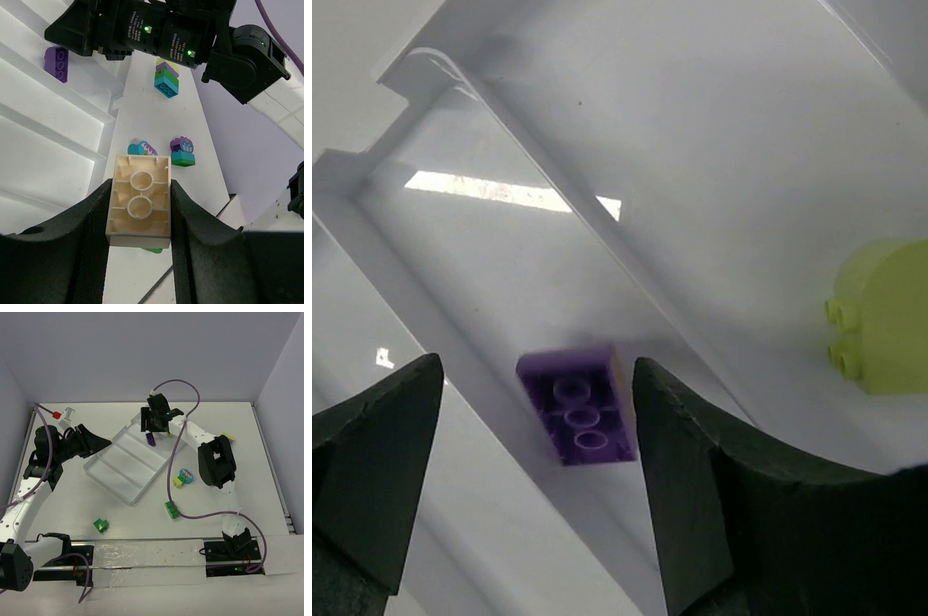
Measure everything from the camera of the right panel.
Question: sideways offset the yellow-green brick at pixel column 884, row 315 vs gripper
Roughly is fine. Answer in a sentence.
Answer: To be in line with the yellow-green brick at pixel column 884, row 315, the fingertips should slide 11 cm right.

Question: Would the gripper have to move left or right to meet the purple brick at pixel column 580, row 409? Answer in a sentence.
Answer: The purple brick at pixel column 580, row 409 lies to the gripper's right.

